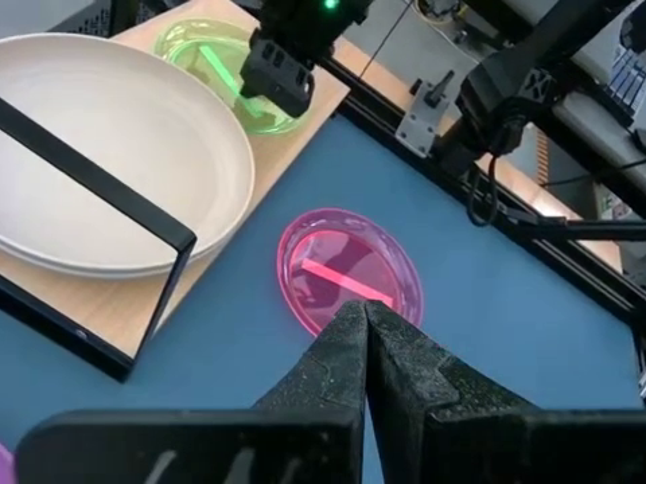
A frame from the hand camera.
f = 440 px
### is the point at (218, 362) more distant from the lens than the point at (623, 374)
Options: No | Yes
No

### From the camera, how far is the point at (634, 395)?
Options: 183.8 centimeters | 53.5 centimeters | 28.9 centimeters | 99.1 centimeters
53.5 centimeters

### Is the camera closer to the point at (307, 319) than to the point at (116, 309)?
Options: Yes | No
No

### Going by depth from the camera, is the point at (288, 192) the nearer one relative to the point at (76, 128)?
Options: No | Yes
No

